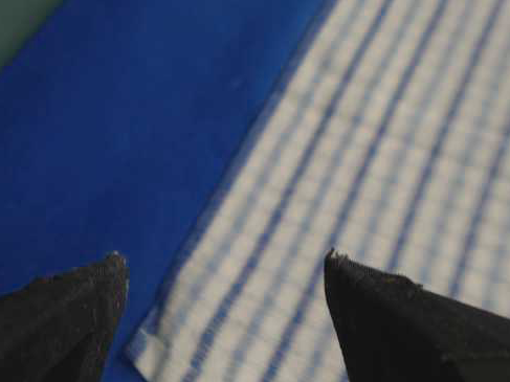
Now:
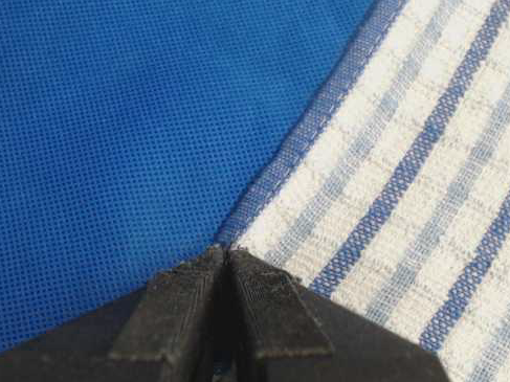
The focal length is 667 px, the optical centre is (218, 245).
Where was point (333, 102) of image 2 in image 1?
[198, 235]
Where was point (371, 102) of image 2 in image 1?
[220, 234]
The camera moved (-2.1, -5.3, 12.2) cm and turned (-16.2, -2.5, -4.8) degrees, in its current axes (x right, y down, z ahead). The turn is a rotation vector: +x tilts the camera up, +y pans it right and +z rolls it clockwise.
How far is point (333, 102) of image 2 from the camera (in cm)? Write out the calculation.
Same point in image 1: (198, 235)
Lens distortion: small
Corrected for the turn = (198, 235) rotated by (16.2, 2.5, 4.8) degrees = (236, 40)
Disparity in x = 236 - 333 = -97 px
Pixels from centre = 236 - 218 = 18 px
Depth = (focal length · move right - pixels from centre · move ahead) / disparity = (667 · (-2.1) - 18 · 12.2) / (-97) = (-1400.7 - 219.6) / (-97) = -1620.3 / (-97) = 16.7 cm
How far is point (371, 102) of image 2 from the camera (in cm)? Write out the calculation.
Same point in image 1: (220, 234)
Lens distortion: small
Corrected for the turn = (220, 234) rotated by (16.2, 2.5, 4.8) degrees = (259, 41)
Disparity in x = 259 - 371 = -112 px
Pixels from centre = 259 - 218 = 41 px
Depth = (focal length · move right - pixels from centre · move ahead) / disparity = (667 · (-2.1) - 41 · 12.2) / (-112) = (-1400.7 - 500.2) / (-112) = -1900.9 / (-112) = 17.0 cm
